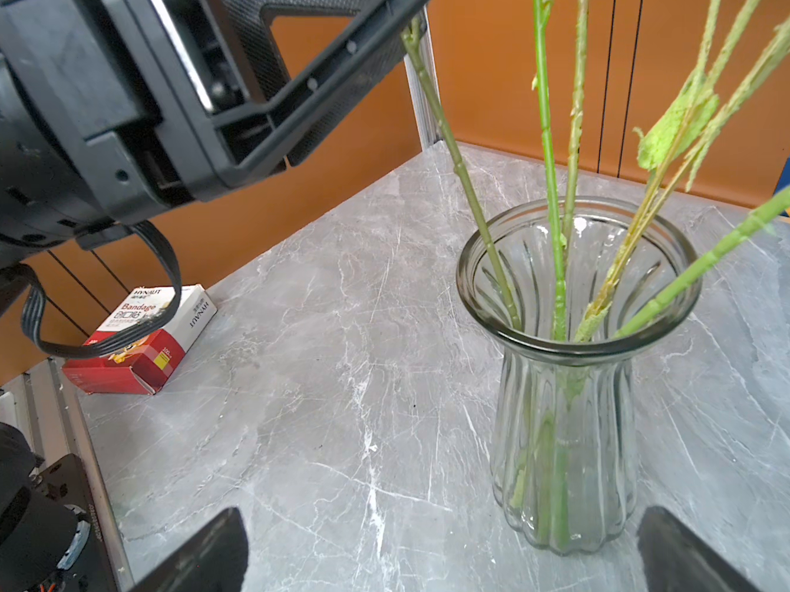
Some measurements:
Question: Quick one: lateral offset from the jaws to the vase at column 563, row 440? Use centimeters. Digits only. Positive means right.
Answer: 6.6

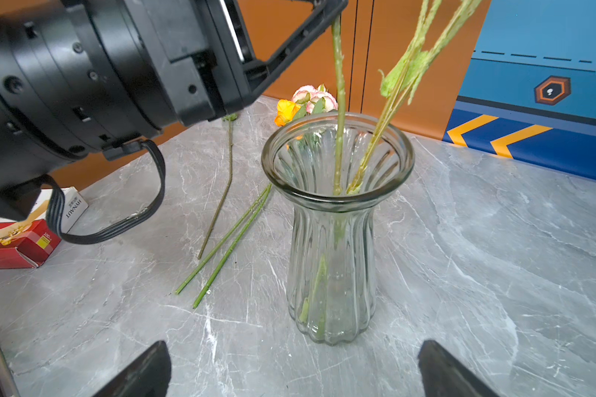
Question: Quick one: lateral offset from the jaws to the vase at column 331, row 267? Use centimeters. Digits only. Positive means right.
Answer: 3.3

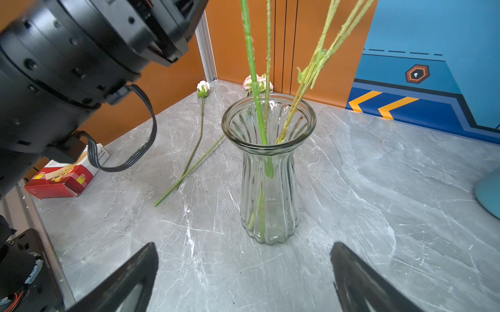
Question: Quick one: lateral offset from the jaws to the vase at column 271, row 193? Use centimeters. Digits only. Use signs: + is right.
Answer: 3.7

